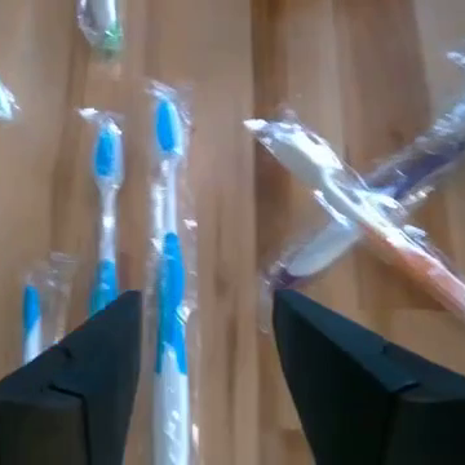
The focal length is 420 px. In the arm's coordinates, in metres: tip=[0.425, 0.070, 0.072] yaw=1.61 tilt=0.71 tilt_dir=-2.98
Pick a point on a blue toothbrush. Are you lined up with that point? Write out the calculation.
Blue toothbrush: pixel (107, 167)
Spot straight below the gripper: (218, 334)
Gap right in the image ≈ -0.048 m
Gap up in the image ≈ 0.073 m
Image right, in the arm's axes = (cos(yaw), sin(yaw)) = (cos(1.61), sin(1.61)) = (-0.039, 0.999)
Image up, in the arm's axes = (-sin(yaw), cos(yaw)) = (-0.999, -0.039)
Move = gap right × image right + gap up × image up = -0.048 × (-0.039, 0.999) + 0.073 × (-0.999, -0.039) = (-0.071, -0.051) m
New position = tip + move = (0.425, 0.070) + (-0.071, -0.051) = (0.354, 0.019) m
Length of the move = √((-0.071)² + (-0.051)²) = 0.087 m
Lined up (within 0.02 m)? 0.087 ≥ 0.02, so no
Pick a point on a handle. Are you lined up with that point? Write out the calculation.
Handle: pixel (171, 363)
Spot straight below the gripper: (218, 334)
Gap right in the image ≈ -0.020 m
Gap up in the image ≈ -0.012 m
Image right, in the arm's axes = (cos(yaw), sin(yaw)) = (cos(1.61), sin(1.61)) = (-0.039, 0.999)
Image up, in the arm's axes = (-sin(yaw), cos(yaw)) = (-0.999, -0.039)
Move = gap right × image right + gap up × image up = -0.020 × (-0.039, 0.999) + (-0.012) × (-0.999, -0.039) = (0.013, -0.020) m
New position = tip + move = (0.425, 0.070) + (0.013, -0.020) = (0.438, 0.050) m
Length of the move = √(0.013² + (-0.020)²) = 0.024 m
Lined up (within 0.02 m)? 0.024 ≥ 0.02, so no
